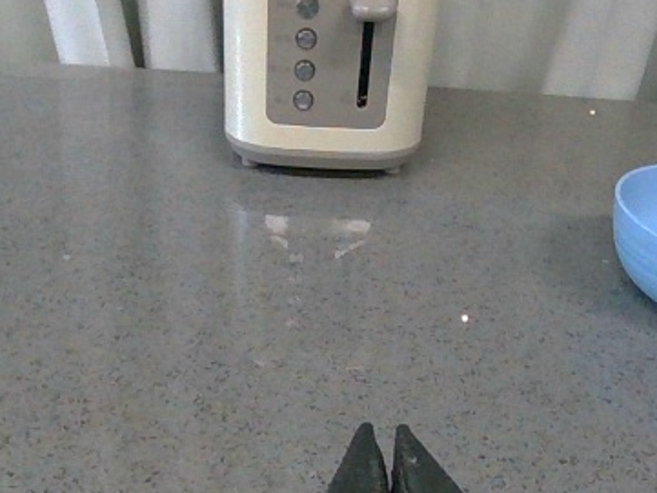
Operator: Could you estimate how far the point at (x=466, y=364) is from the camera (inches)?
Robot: The depth is 14 inches.
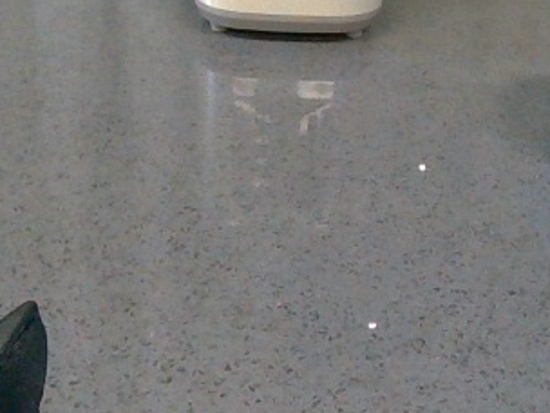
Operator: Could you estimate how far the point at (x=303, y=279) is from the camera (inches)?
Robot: The depth is 13 inches.
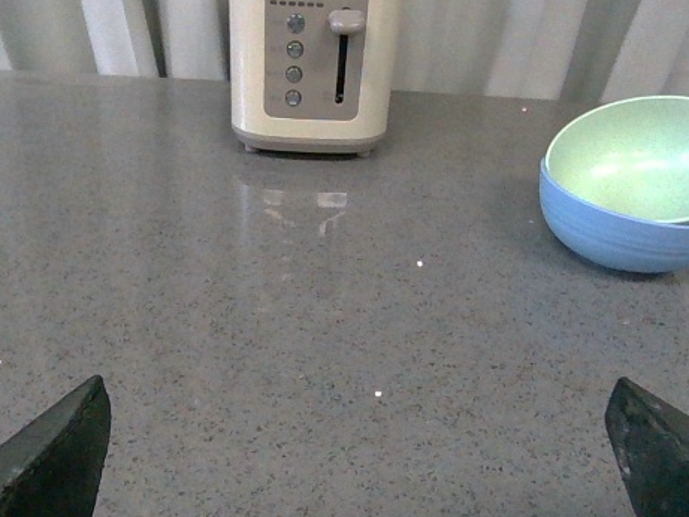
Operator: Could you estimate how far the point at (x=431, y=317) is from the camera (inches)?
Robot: The depth is 15 inches.
